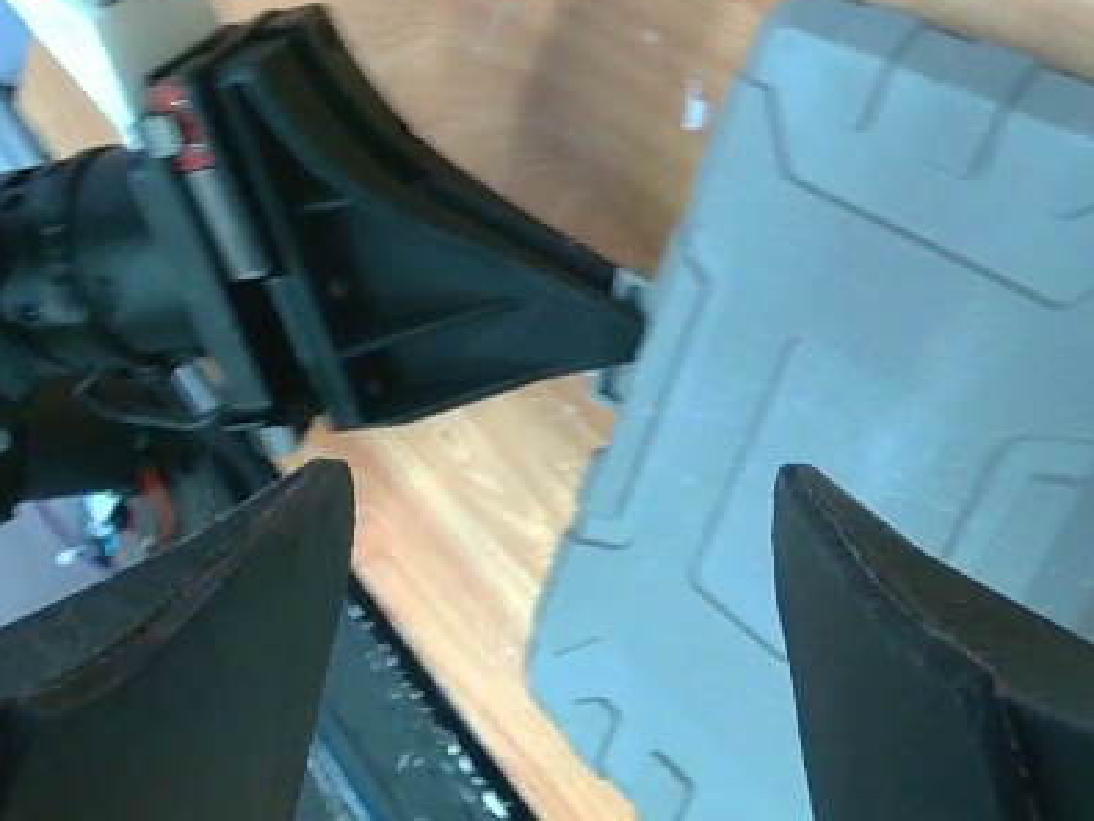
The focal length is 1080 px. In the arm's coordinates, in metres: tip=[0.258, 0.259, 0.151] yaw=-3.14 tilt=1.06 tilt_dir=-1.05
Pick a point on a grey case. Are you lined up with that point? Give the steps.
Grey case: at (973, 280)
Where the gripper would land if it went straight down: (865, 446)
Offset right in the image ≈ 0.021 m
Offset up in the image ≈ 0.033 m
Image right, in the arm's axes = (cos(yaw), sin(yaw)) = (cos(-3.14), sin(-3.14)) = (-1.000, -0.002)
Image up, in the arm's axes = (-sin(yaw), cos(yaw)) = (0.002, -1.000)
Move = offset right × image right + offset up × image up = 0.021 × (-1.000, -0.002) + 0.033 × (0.002, -1.000) = (-0.021, -0.033) m
New position = tip + move = (0.258, 0.259) + (-0.021, -0.033) = (0.237, 0.226) m
Distance to move = √((-0.021)² + (-0.033)²) = 0.039 m
Lined up (within 0.02 m)? 0.039 ≥ 0.02, so no
